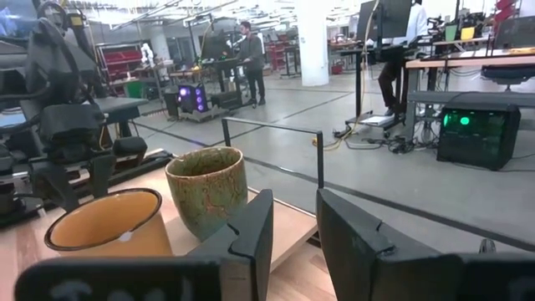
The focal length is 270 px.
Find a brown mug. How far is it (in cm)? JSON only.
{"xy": [114, 227], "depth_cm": 32.8}
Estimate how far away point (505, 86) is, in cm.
264.9
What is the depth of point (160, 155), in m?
0.815
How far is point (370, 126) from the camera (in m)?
3.243
